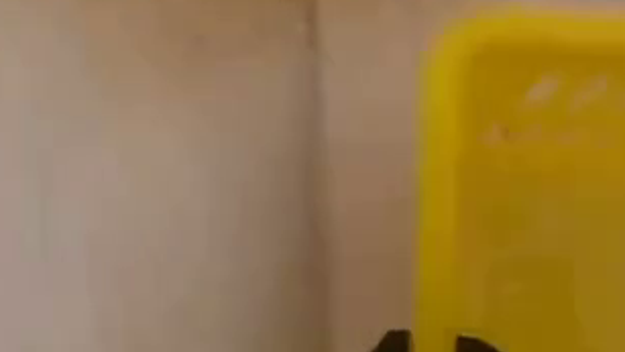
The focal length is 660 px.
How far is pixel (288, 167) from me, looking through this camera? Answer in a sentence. I'd say 13.6 cm.
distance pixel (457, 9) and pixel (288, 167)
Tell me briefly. Around 4.8 cm, point to point.
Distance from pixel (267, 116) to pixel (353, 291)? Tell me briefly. Around 4.0 cm, point to point.
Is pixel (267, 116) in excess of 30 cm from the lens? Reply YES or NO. NO
